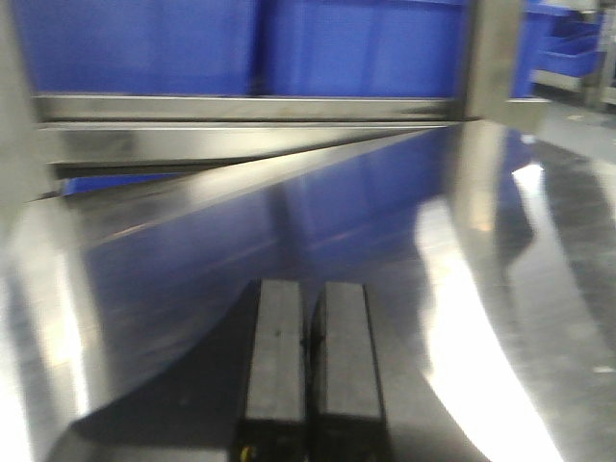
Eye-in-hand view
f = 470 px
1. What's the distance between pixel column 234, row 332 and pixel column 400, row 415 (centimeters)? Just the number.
3.4
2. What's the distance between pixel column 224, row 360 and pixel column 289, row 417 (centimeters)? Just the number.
1.6
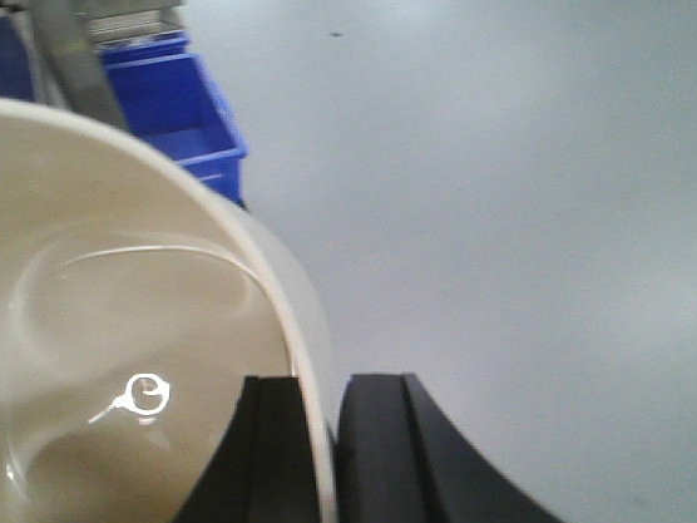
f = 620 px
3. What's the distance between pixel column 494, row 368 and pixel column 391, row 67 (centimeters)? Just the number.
91.2
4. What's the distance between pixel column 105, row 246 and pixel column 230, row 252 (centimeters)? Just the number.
3.4
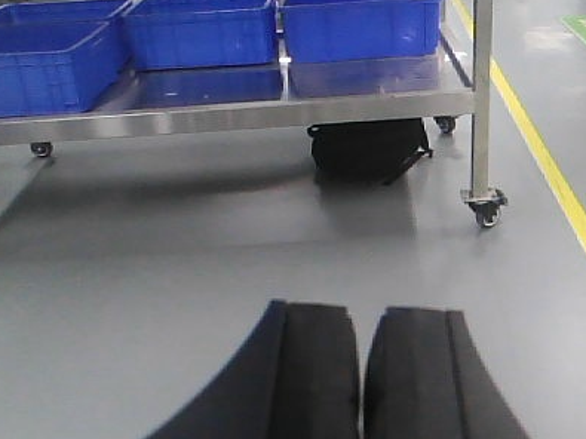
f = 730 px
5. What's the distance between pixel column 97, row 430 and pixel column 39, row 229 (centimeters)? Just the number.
89.0
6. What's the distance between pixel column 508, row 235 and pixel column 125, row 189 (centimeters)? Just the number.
117.1
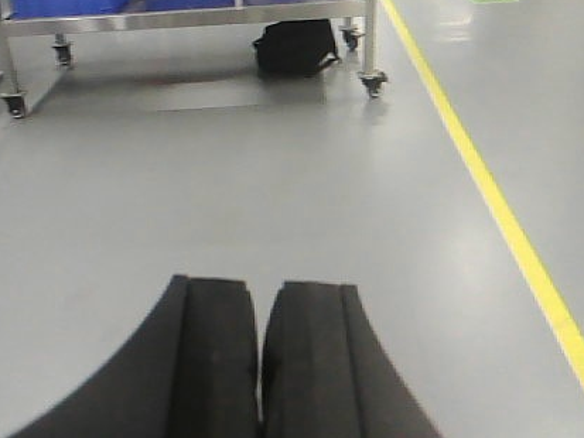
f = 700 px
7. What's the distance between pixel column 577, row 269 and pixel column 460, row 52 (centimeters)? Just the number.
175.9
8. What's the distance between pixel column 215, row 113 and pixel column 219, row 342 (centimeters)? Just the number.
261.9
